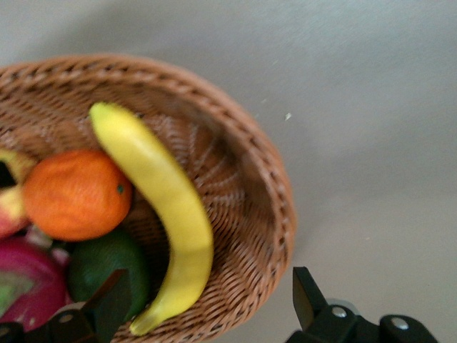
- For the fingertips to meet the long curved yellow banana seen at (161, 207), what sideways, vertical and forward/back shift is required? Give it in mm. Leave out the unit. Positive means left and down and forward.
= [42, -27, 54]
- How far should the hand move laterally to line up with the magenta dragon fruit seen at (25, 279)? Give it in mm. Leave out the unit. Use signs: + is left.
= 145
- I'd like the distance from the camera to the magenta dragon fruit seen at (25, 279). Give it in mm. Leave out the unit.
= 208
